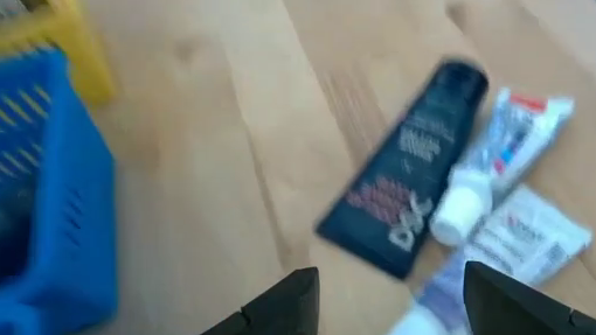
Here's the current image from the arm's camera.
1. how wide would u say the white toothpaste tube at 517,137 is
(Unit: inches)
around 1.0 inches
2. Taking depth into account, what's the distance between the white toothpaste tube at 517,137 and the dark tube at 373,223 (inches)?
around 2.9 inches
